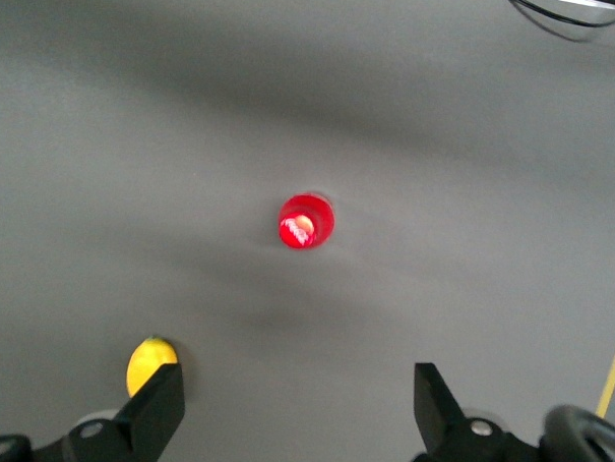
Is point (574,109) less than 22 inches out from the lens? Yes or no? Yes.
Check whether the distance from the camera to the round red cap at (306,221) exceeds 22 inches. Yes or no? No.
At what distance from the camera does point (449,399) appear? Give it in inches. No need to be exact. Around 4 inches.
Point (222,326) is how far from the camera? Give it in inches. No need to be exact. Around 19 inches.
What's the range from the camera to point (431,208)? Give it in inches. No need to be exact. Around 18 inches.
